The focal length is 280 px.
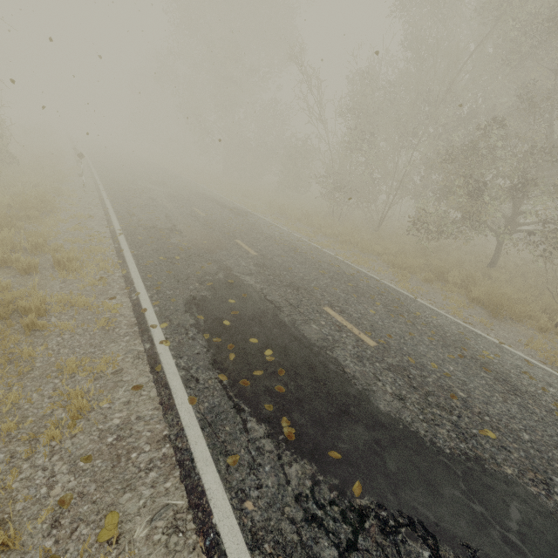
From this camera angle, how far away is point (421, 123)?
1546 cm

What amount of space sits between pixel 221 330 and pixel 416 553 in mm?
3803

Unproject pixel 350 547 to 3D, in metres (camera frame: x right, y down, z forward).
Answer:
(0.64, 2.43, 2.53)

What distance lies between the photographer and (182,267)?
7.38 meters

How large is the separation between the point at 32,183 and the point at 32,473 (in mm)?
14643

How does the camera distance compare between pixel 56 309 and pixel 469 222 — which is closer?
pixel 56 309

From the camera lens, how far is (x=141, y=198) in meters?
14.0

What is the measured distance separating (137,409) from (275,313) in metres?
3.09

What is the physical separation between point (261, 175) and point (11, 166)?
794 inches

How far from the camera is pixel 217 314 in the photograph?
5613 millimetres

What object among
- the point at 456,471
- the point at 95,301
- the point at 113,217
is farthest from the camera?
the point at 113,217

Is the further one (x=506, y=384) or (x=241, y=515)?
(x=506, y=384)

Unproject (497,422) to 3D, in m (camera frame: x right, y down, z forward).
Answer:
(3.27, 2.15, 4.18)

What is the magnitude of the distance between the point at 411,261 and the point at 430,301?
271cm

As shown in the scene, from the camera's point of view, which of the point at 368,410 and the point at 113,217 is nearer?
the point at 368,410

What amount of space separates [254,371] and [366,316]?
3.40m

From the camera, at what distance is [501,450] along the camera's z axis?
12.2 feet

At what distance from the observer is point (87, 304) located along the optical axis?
215 inches

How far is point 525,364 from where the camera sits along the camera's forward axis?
6.06m

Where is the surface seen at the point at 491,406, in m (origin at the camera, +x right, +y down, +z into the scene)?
(3.41, 2.05, 4.48)

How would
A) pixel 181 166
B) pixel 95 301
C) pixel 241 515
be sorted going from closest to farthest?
pixel 241 515, pixel 95 301, pixel 181 166

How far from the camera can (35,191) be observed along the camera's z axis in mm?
9820
